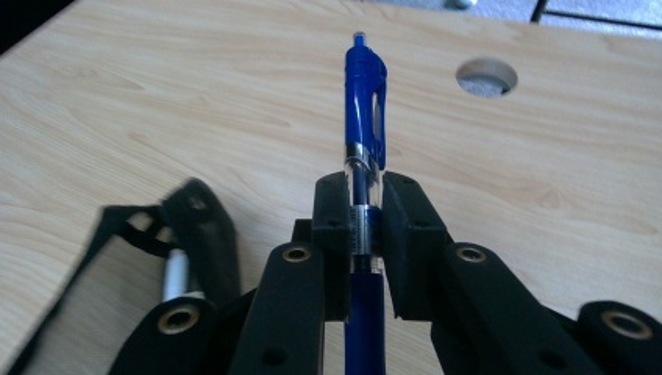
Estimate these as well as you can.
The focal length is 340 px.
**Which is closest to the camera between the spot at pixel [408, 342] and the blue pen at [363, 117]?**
The blue pen at [363, 117], I think.

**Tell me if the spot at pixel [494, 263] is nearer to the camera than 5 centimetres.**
no

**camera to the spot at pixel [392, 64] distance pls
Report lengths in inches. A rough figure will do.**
Roughly 12 inches from the viewpoint.

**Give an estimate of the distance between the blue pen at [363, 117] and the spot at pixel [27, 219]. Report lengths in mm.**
About 315 millimetres, straight-line.

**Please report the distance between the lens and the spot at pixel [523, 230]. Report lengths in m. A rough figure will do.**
It's roughly 0.22 metres from the lens.

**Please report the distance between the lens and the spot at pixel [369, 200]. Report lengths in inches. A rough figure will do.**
About 4 inches from the camera.

